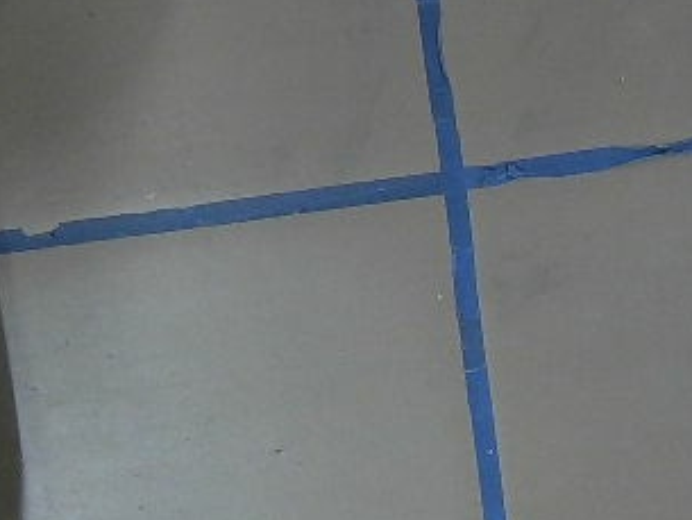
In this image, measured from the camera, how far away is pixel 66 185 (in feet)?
1.548

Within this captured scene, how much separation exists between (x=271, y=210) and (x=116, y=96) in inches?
3.24

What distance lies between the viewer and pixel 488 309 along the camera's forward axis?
0.467 metres

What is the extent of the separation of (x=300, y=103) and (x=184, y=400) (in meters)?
0.141

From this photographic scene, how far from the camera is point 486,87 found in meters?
0.461

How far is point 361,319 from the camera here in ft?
1.540

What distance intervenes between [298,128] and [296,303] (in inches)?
3.01

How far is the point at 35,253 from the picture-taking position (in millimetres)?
474

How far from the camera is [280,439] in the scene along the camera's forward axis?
0.474m

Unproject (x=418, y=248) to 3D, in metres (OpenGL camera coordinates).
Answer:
(0.032, 0.005, -0.467)

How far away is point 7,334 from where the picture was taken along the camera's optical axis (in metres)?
0.476

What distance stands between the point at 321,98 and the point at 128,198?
9.5 centimetres

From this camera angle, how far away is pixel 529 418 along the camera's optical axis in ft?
1.538

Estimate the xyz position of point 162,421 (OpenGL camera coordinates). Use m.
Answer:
(-0.083, -0.073, -0.475)

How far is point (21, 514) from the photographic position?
480 mm

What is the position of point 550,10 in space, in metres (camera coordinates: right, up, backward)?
(0.088, 0.107, -0.459)

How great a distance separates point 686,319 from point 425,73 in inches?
6.23

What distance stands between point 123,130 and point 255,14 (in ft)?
0.249
